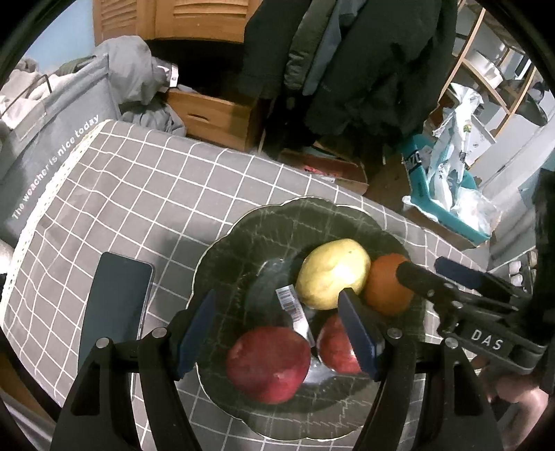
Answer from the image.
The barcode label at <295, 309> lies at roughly 218 mm from the camera.
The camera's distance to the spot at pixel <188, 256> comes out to 221 mm.
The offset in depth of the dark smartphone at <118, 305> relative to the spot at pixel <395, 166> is -331 mm.
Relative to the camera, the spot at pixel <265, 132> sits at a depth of 718 mm.
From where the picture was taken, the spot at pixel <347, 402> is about 176 mm away.
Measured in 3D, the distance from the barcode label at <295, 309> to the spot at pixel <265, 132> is 679 mm.
